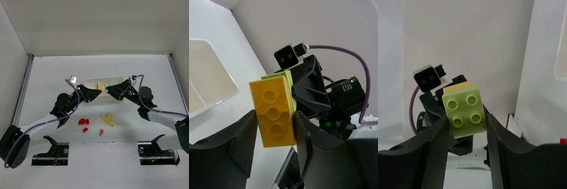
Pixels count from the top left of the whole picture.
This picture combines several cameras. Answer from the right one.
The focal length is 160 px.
(1) Give me the width of the green brick near [465, 109], please. (in mm)
Solution: roughly 32 mm
